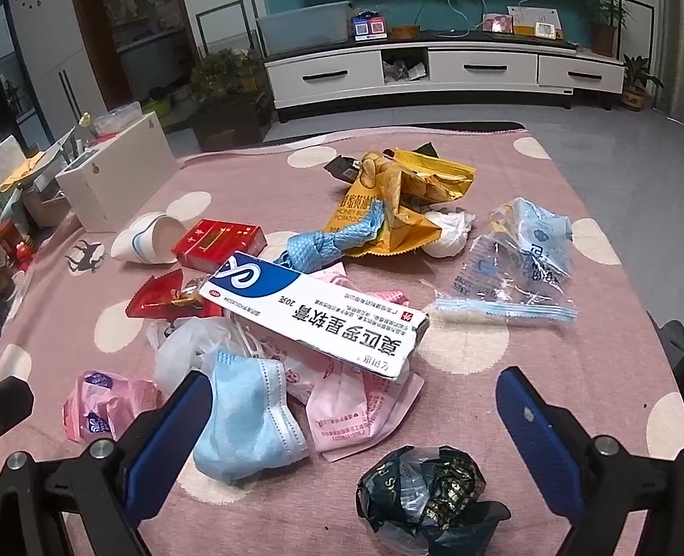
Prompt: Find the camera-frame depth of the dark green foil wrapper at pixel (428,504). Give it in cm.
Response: 13.4

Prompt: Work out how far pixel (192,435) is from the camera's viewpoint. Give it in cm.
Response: 9.2

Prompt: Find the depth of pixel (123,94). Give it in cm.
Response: 220.1

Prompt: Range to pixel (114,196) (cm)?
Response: 44.7

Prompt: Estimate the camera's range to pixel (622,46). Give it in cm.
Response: 136.2

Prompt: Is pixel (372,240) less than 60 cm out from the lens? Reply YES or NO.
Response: YES

